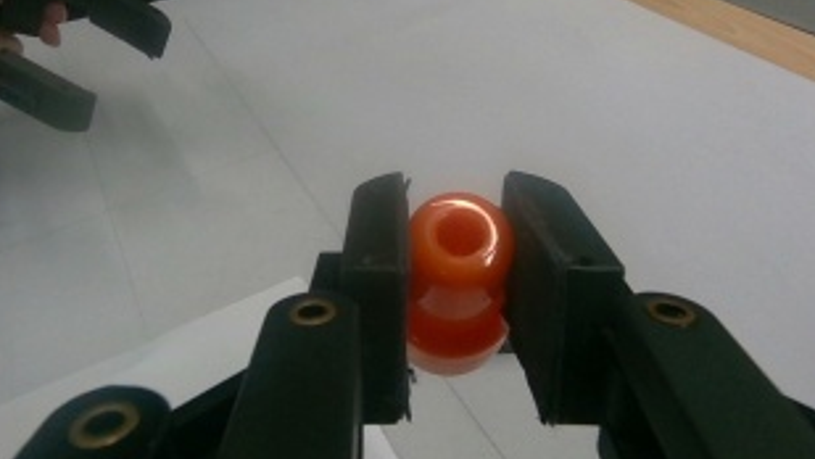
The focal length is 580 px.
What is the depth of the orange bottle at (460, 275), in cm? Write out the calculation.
Physical size: about 3.0 cm
Endpoints: (458, 373), (462, 194)
Apparent size = sqrt((462 - 458)^2 + (373 - 194)^2) = 179 px
Depth = focal length * physical size / apparent size = 580 * 3.0 / 179 = 9.7 cm
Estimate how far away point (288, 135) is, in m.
0.333
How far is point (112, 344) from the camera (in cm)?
23.3
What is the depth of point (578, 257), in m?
0.075
